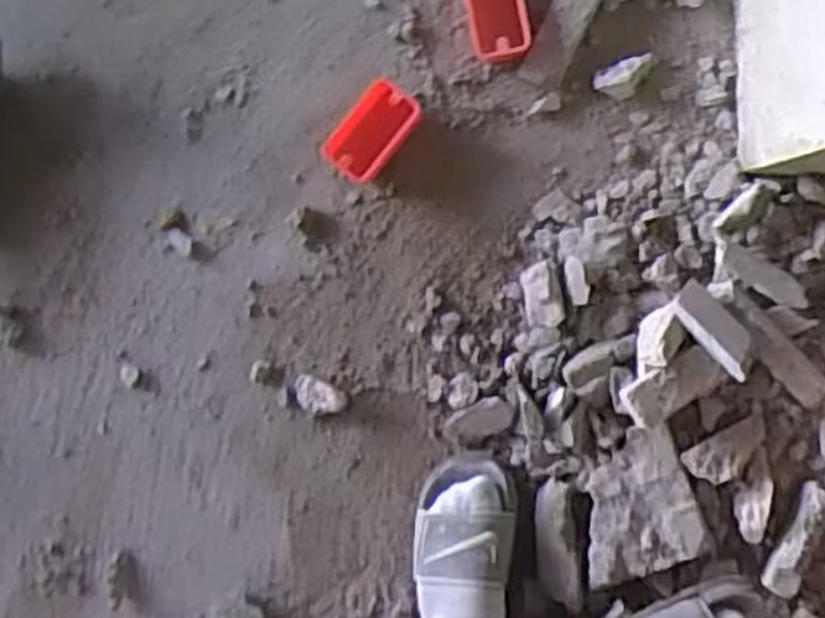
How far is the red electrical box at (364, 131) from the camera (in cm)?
99.7
